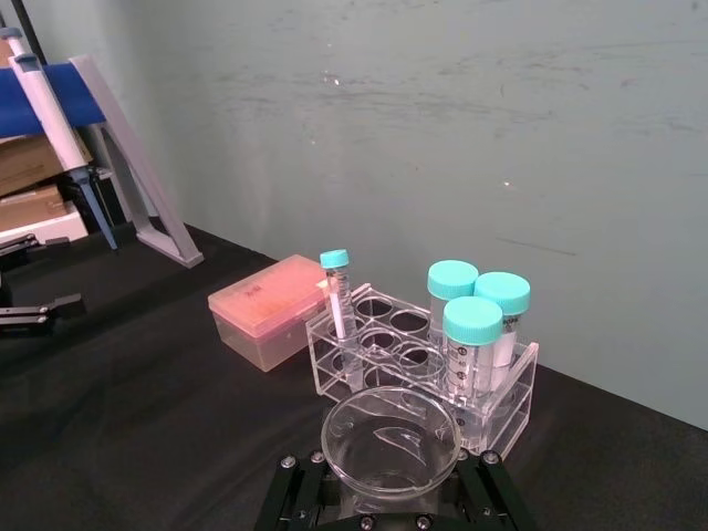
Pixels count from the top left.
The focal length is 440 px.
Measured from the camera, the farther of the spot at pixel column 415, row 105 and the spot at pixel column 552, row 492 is the spot at pixel column 415, row 105.
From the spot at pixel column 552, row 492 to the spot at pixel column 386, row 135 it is 23.2in.
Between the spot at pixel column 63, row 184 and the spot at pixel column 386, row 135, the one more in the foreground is the spot at pixel column 386, row 135.
